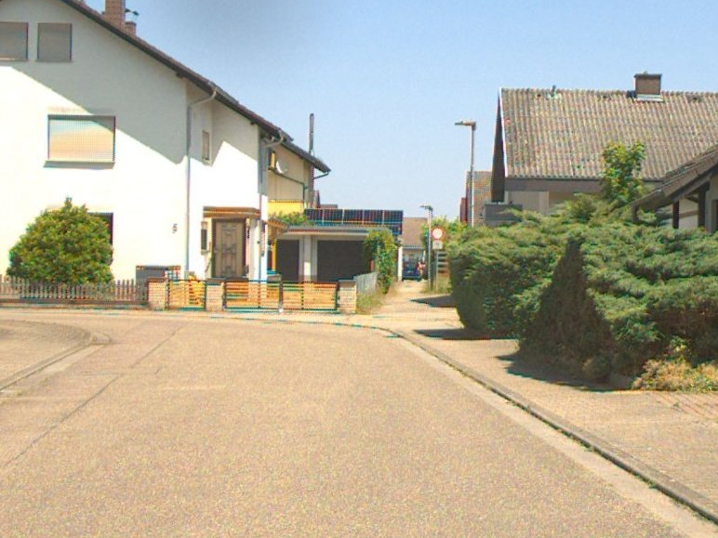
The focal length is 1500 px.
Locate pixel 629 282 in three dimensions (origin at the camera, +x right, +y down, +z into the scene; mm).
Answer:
(3505, 162, 19305)

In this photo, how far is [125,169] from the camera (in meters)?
45.9

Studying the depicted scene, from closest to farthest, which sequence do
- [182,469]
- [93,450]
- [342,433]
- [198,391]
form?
1. [182,469]
2. [93,450]
3. [342,433]
4. [198,391]

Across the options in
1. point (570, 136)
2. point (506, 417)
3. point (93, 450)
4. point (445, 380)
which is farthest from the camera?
point (570, 136)

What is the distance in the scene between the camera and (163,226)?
45835mm

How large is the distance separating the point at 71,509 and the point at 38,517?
1.05 feet

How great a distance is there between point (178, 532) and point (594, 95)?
44.6m

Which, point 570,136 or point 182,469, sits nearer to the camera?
point 182,469

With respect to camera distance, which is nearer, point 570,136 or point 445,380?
point 445,380

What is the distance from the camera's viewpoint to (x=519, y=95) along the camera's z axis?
169 feet

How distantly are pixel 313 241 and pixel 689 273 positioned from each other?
47365 mm

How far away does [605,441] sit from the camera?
42.8 ft

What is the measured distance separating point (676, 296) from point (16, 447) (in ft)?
27.4

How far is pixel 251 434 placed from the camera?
13.4 metres

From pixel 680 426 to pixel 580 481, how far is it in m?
3.32

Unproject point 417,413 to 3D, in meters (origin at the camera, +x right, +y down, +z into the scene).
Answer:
(0.60, 1.41, 15.42)

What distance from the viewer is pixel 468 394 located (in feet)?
58.9

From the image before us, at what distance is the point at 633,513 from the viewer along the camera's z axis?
9509mm

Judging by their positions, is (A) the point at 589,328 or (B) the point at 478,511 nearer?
(B) the point at 478,511

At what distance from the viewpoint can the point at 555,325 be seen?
22.6 meters

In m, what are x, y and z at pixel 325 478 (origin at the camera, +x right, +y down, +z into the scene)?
(-0.23, 1.42, 10.76)

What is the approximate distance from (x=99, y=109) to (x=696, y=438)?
3500cm

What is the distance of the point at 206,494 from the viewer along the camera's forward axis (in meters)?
10.1
